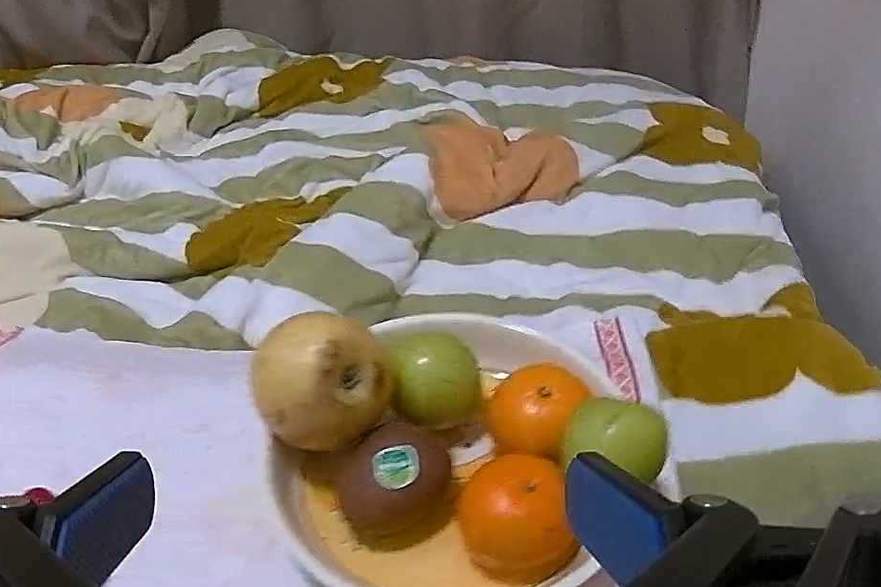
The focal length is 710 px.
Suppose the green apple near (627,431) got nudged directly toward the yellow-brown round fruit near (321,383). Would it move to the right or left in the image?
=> left
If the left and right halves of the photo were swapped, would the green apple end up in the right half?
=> no
